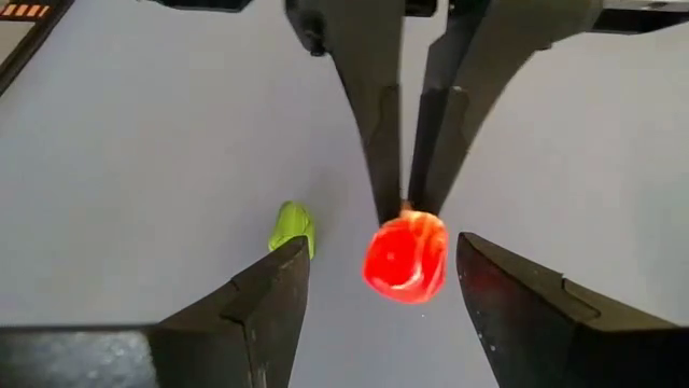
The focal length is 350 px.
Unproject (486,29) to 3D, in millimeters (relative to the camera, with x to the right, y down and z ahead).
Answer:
(35, -40, 85)

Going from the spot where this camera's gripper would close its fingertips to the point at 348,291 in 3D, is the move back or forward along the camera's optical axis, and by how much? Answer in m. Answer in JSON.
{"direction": "forward", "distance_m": 0.101}

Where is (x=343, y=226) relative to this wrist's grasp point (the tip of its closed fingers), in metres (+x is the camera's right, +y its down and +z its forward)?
(-0.010, 0.004, 0.121)

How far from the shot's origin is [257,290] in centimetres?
7.0

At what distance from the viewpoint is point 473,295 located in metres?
0.09

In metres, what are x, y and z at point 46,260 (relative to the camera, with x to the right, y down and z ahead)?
(-0.193, 0.044, 0.227)

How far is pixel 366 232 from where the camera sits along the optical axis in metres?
0.23

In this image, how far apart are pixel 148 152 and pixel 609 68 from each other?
37.8 centimetres

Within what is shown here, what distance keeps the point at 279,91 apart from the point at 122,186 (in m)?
0.14

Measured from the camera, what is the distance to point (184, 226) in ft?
0.77

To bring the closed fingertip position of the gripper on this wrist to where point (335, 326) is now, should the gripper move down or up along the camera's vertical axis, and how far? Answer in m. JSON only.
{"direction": "down", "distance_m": 0.058}

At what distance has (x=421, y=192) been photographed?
0.357ft

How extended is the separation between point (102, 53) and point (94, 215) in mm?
174

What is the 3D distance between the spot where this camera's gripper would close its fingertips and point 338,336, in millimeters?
110

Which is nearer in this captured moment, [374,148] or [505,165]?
[374,148]

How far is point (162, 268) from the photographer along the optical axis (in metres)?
0.22

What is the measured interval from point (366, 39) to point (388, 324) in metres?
0.16

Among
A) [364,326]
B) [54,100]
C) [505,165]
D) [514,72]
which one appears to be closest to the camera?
[514,72]

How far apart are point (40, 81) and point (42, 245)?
6.62 inches

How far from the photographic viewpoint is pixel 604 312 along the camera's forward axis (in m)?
0.06

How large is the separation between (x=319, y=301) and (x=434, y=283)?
0.402ft

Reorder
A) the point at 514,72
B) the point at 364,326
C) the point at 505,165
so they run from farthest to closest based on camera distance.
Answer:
the point at 505,165 > the point at 364,326 > the point at 514,72

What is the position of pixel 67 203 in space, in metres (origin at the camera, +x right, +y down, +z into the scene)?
(-0.196, 0.008, 0.247)

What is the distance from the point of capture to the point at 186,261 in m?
0.22

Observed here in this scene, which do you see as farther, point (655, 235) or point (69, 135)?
point (69, 135)

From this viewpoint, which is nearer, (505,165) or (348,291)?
(348,291)

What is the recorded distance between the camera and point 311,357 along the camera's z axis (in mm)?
193
